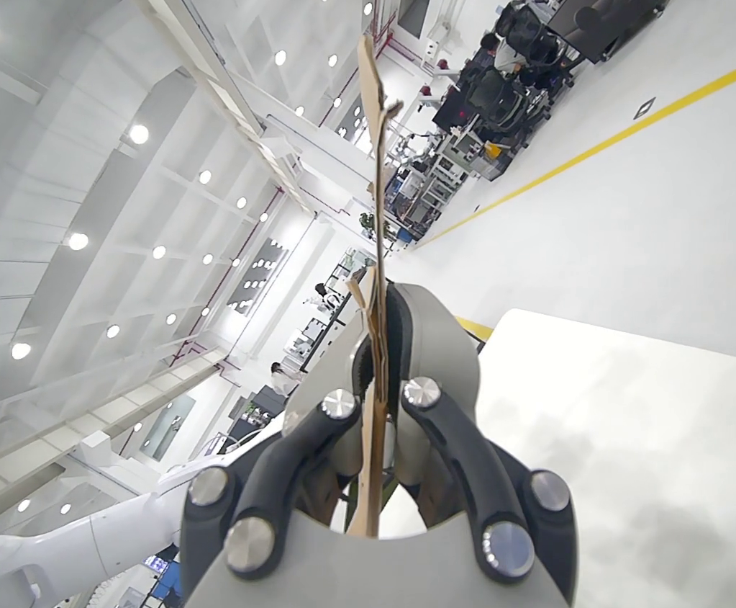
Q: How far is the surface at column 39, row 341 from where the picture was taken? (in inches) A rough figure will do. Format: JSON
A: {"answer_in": 163}
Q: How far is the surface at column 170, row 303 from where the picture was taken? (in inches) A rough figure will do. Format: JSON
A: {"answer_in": 236}
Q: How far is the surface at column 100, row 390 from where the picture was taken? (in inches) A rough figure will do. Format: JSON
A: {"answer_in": 203}
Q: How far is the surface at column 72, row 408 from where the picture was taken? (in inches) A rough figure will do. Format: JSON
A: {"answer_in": 190}
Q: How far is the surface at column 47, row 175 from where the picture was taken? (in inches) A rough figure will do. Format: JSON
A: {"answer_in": 138}
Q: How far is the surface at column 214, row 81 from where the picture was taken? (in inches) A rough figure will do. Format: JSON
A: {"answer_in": 157}
